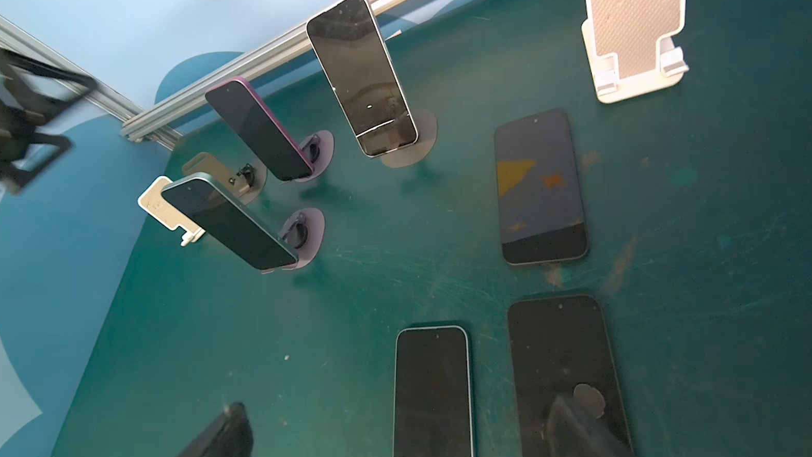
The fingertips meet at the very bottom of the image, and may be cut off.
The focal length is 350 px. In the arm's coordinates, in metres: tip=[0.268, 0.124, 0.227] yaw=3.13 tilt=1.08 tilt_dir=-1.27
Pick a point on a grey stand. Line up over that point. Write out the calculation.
Grey stand: at (402, 158)
Where the gripper would land: (533, 429)
Error right in the image ~ -0.102 m
Error up in the image ~ 0.279 m
Image right, in the arm's axes = (cos(yaw), sin(yaw)) = (cos(3.13), sin(3.13)) = (-1.000, 0.012)
Image up, in the arm's axes = (-sin(yaw), cos(yaw)) = (-0.012, -1.000)
Move = error right * image right + error up * image up = -0.102 * (-1.000, 0.012) + 0.279 * (-0.012, -1.000) = (0.099, -0.280) m
New position = tip + move = (0.268, 0.124) + (0.099, -0.280) = (0.367, -0.156) m
Length of the move = sqrt(0.099**2 + (-0.280)**2) = 0.297 m
Lined up before the move (within 0.02 m)? 0.297 >= 0.02, so no
